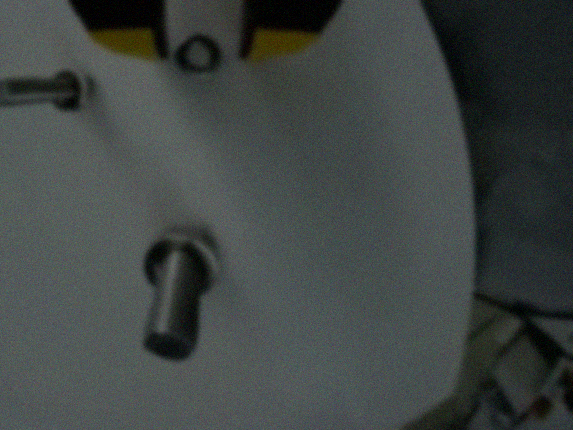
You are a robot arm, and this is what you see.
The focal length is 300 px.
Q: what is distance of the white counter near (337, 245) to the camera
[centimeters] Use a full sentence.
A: The camera sees the white counter near (337, 245) at a depth of 17.1 cm.
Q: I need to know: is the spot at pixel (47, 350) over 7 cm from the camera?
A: Yes.
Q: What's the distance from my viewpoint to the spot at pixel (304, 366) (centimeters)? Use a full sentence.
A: The range from the camera to the spot at pixel (304, 366) is 21.3 cm.
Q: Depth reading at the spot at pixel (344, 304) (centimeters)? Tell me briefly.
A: The depth of the spot at pixel (344, 304) is 19.2 cm.
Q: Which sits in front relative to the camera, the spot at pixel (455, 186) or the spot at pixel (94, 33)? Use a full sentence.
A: Comparing the spot at pixel (455, 186) with the spot at pixel (94, 33), the nearer to the camera is the spot at pixel (94, 33).
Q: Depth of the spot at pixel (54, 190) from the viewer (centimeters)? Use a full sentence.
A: In this image, the depth of the spot at pixel (54, 190) is roughly 12.0 cm.
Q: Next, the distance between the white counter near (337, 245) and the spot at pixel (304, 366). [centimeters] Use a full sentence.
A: The real-world distance between the white counter near (337, 245) and the spot at pixel (304, 366) is approximately 11.0 cm.
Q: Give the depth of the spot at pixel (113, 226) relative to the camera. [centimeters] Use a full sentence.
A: Seen from the camera, the spot at pixel (113, 226) lies at a depth of 13.6 cm.
